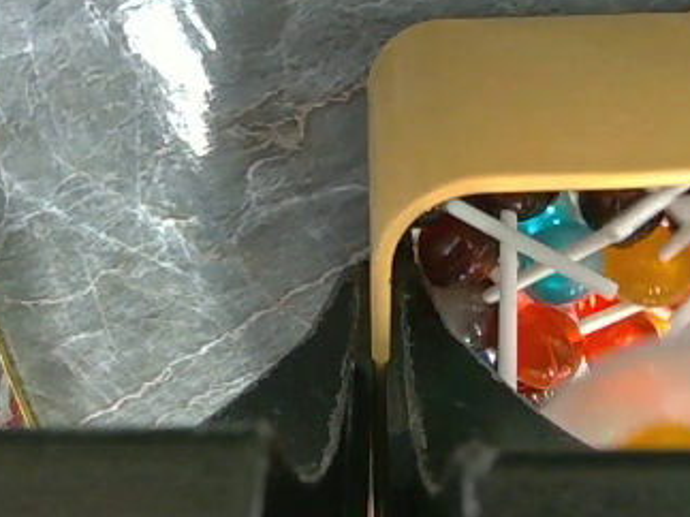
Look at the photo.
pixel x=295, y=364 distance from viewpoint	10 centimeters.
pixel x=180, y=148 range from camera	15 centimeters.
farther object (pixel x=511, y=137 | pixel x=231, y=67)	Pixel x=231, y=67.
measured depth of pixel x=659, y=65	12 centimeters.
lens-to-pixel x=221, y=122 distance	15 centimeters.
